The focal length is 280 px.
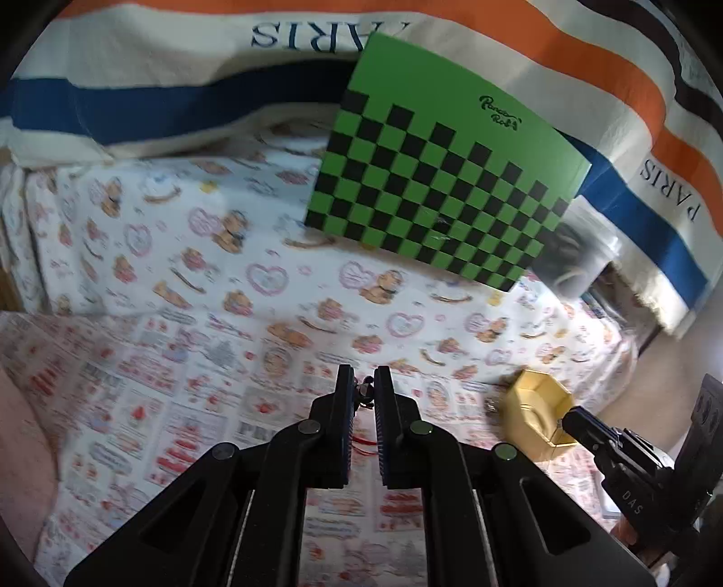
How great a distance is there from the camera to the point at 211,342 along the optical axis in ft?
0.78

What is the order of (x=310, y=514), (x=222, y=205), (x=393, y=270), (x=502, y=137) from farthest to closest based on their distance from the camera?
1. (x=393, y=270)
2. (x=222, y=205)
3. (x=310, y=514)
4. (x=502, y=137)

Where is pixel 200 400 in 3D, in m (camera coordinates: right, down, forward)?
(-0.129, 0.080, 0.188)

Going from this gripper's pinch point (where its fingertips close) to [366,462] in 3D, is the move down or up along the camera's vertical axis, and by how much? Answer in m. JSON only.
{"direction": "down", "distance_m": 0.097}

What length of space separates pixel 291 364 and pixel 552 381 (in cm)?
34.6

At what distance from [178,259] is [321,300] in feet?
0.44

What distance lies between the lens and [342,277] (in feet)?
0.73

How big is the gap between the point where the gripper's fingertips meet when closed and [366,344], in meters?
0.14

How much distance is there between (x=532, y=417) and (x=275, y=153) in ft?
1.46

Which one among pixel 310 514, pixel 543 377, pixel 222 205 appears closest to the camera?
pixel 310 514

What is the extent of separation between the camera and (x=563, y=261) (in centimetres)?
25.0

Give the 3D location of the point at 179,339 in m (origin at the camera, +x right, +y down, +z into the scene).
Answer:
(-0.173, 0.036, 0.225)

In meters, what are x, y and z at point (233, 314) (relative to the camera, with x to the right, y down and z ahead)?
(-0.120, 0.012, 0.245)

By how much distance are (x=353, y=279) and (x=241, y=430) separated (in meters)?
0.15

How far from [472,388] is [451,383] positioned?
0.03m

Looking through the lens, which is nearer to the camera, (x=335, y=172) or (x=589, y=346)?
(x=335, y=172)

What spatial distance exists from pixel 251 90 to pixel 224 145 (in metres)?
0.09

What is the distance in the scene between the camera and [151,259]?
198mm

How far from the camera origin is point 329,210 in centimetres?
16.5

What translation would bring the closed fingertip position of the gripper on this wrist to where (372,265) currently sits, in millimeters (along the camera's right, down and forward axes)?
(10, -63, 84)

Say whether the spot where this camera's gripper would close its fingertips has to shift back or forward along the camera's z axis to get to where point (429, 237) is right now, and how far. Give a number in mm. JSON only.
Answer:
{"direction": "forward", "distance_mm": 47}

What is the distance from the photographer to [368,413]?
23.9 centimetres

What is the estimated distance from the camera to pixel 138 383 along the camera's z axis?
6.88 inches

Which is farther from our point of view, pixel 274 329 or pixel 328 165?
pixel 274 329

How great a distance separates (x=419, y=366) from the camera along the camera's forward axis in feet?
0.99

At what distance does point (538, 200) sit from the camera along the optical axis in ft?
0.50

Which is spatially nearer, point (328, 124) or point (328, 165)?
point (328, 165)
